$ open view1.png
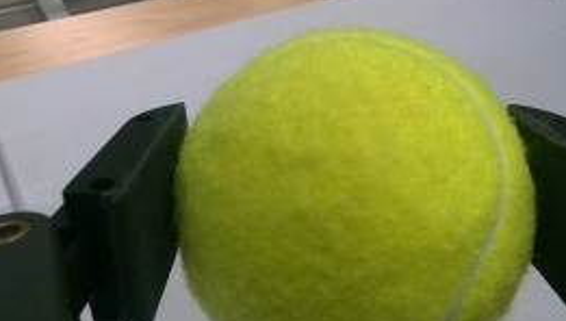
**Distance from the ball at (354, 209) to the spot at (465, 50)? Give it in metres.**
0.405

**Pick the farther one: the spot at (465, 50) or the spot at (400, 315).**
spot at (465, 50)

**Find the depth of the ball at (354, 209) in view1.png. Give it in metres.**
0.077

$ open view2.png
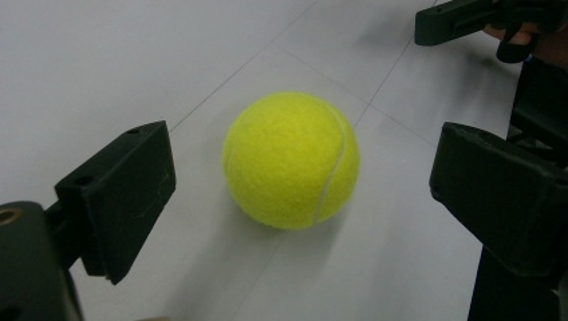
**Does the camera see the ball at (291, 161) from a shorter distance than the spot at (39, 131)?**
Yes.

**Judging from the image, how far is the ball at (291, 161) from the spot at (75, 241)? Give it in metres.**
0.074

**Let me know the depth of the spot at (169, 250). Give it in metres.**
0.146

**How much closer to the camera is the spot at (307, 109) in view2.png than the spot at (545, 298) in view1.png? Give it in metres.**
0.133

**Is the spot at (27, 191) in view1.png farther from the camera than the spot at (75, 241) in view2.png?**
Yes.

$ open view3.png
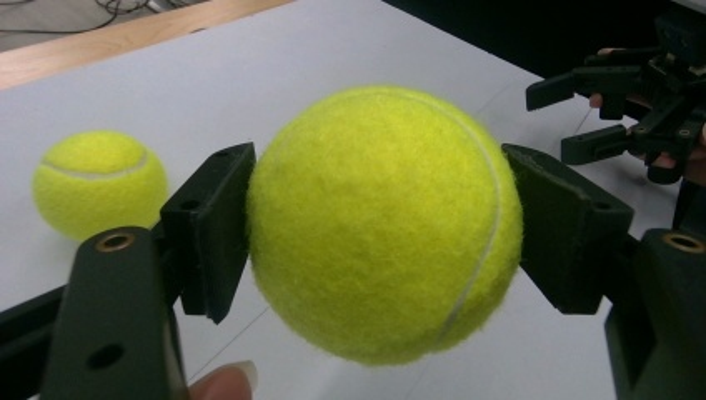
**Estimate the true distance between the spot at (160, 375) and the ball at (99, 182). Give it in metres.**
0.179

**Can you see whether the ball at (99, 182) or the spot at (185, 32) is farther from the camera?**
spot at (185, 32)

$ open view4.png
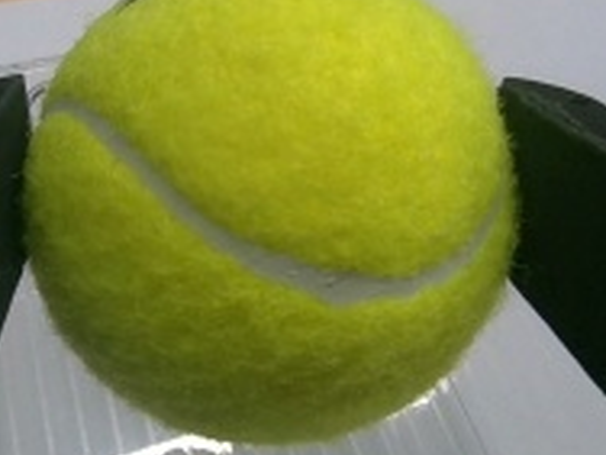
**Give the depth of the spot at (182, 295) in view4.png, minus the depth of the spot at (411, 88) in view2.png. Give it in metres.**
-0.162

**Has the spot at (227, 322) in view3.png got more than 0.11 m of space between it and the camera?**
Yes.

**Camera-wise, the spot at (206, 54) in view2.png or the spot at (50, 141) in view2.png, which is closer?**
spot at (50, 141) in view2.png

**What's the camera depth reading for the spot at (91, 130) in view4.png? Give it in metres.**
0.088

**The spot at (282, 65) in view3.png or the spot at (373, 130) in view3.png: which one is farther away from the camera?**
spot at (282, 65) in view3.png

